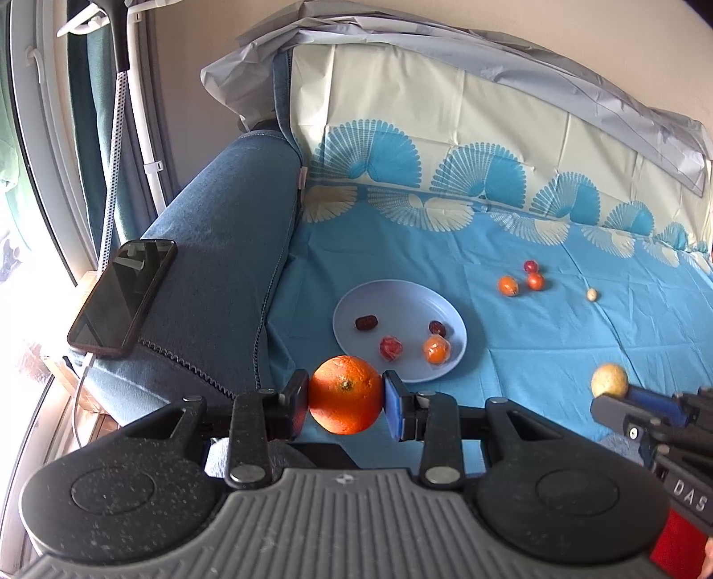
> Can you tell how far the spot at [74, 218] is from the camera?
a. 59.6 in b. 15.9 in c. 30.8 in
c
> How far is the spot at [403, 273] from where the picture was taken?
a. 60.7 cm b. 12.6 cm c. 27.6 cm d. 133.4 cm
a
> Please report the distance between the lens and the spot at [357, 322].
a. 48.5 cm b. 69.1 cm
a
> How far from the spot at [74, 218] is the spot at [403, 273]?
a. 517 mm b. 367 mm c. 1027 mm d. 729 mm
c
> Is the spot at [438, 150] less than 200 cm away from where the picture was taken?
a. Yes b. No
a
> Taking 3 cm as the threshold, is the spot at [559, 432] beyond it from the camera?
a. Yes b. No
a
